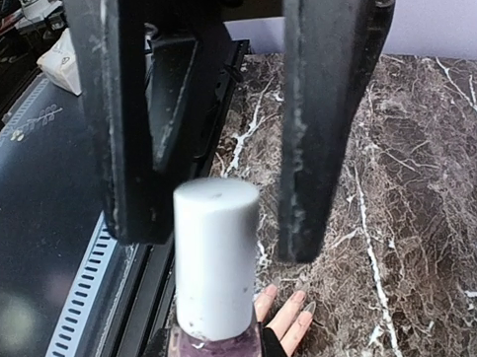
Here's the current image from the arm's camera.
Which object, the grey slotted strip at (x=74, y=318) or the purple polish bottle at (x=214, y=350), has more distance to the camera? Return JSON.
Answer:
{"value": "grey slotted strip"}
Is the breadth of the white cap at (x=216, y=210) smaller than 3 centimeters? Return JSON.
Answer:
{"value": true}
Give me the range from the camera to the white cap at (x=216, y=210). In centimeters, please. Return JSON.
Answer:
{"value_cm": 5.5}
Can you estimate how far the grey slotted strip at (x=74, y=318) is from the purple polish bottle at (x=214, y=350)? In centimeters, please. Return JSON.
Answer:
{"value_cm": 33.5}
